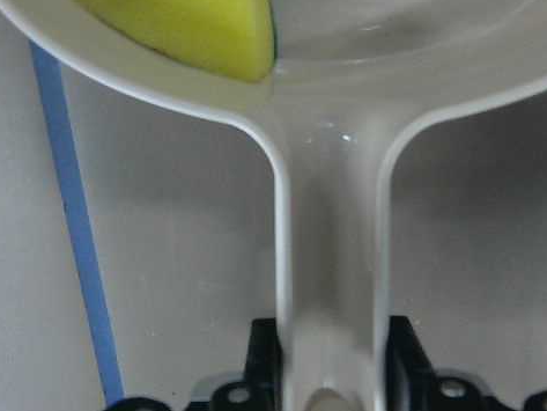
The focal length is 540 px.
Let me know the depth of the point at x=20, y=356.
25.2 centimetres.

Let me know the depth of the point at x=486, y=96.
14.0 centimetres.

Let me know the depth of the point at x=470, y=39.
18.4 centimetres.

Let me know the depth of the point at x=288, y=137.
16.2 centimetres.

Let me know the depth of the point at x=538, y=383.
23.4 centimetres.

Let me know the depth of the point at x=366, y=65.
18.9 centimetres.

